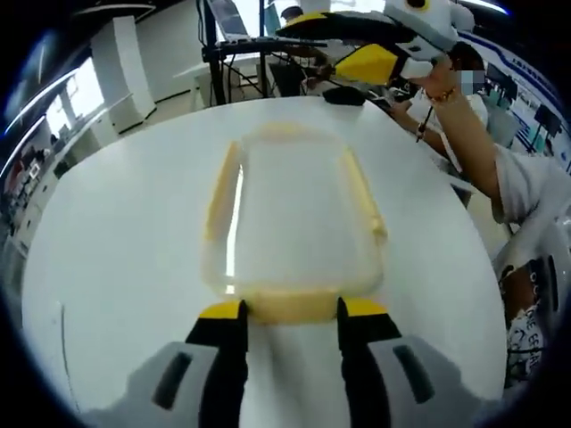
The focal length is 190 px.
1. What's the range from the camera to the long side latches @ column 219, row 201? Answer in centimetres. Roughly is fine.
It's roughly 18 cm from the lens.
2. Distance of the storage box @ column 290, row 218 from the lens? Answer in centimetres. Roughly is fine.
It's roughly 17 cm from the lens.
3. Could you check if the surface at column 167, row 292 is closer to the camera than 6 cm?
no
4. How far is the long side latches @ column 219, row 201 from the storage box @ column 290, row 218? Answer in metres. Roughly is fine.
Roughly 0.07 m in a straight line.
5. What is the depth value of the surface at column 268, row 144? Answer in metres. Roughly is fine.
The surface at column 268, row 144 sits about 0.24 m away.
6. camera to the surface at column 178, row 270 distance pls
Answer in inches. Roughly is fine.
I'd estimate 5 in.
